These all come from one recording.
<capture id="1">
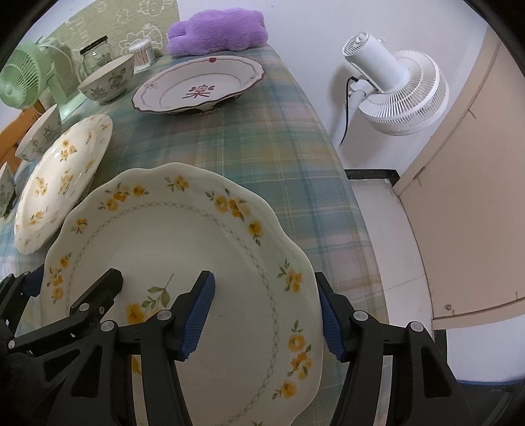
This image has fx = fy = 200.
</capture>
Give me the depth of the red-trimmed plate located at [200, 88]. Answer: 0.228 meters
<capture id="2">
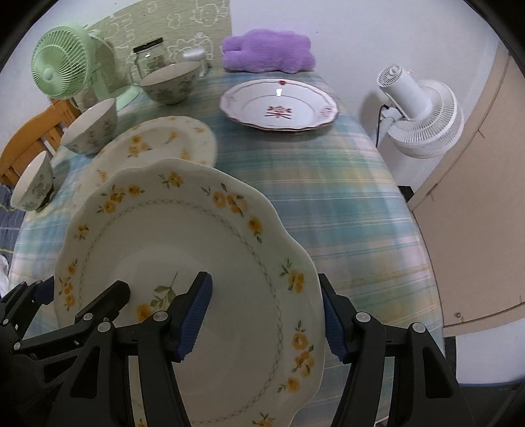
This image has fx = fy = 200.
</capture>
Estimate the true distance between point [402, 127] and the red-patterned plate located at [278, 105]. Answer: 0.411 meters
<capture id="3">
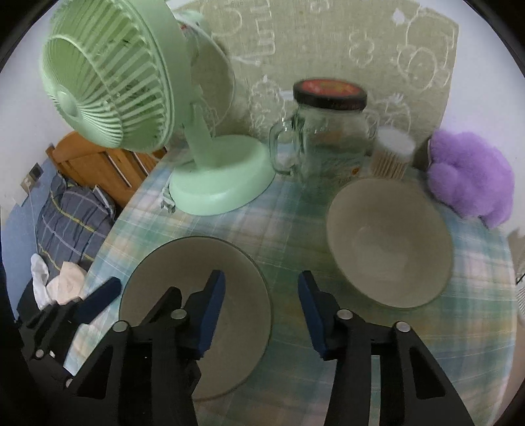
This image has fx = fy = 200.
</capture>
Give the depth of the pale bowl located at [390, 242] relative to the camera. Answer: 0.170 meters
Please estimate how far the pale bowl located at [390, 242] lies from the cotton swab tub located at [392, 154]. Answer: 0.112 meters
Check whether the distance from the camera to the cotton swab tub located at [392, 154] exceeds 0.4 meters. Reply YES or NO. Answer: NO
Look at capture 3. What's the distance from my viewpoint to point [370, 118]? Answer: 0.243 meters
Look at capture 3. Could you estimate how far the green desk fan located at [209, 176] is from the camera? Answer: 0.273 meters
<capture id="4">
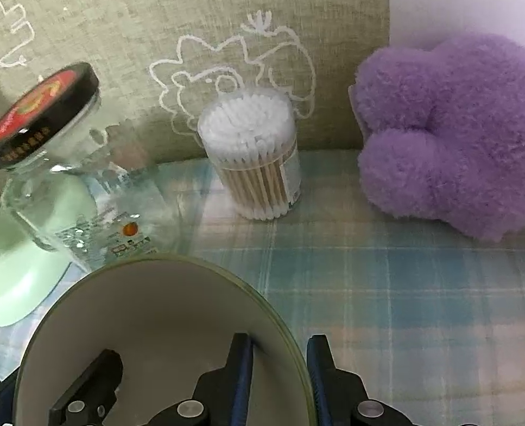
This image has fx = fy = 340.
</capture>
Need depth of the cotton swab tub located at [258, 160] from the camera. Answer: 0.188 meters
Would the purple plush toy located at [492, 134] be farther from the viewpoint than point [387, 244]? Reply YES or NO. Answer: NO
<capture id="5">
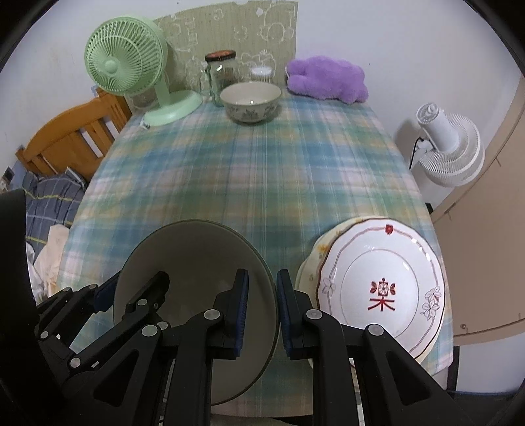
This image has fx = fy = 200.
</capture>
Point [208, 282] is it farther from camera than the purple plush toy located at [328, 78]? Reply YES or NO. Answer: NO
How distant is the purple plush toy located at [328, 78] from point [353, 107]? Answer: 0.102 meters
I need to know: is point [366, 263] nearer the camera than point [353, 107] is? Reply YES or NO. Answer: YES
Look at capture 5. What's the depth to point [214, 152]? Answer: 0.350 meters
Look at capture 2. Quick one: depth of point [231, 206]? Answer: 0.115 meters
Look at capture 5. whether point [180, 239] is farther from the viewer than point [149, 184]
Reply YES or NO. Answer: NO
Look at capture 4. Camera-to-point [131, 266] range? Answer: 0.129 meters
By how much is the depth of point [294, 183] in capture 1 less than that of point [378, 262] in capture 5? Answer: 0.049 meters
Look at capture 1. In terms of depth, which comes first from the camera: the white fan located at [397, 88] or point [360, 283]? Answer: point [360, 283]
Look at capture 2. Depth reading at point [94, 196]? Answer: 0.115 meters
